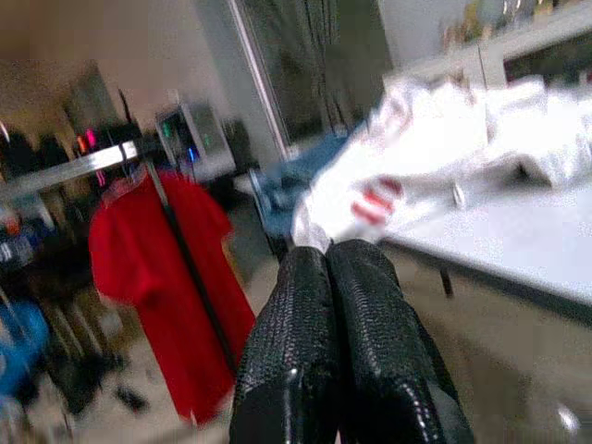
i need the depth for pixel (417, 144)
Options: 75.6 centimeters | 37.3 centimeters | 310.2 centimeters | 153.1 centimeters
37.3 centimeters
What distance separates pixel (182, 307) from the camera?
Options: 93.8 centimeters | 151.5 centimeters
93.8 centimeters
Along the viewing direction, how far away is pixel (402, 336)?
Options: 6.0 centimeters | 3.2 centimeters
6.0 centimeters
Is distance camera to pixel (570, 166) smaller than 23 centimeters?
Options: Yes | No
No
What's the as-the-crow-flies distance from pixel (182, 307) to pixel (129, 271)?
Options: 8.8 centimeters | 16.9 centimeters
16.9 centimeters
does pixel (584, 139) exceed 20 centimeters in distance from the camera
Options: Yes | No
Yes
